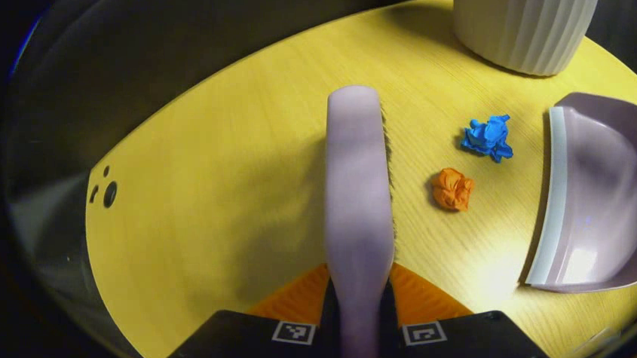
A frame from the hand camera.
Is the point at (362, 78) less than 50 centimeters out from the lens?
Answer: Yes
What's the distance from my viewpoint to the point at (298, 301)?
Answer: Around 10.1 centimeters
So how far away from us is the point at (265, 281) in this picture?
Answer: Around 19.1 centimeters
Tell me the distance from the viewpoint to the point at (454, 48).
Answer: Around 23.1 centimeters
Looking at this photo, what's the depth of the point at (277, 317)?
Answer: Around 8.8 centimeters
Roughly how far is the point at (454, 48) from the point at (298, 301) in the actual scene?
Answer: Around 33.9 centimeters
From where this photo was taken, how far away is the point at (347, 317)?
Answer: Around 9.9 centimeters
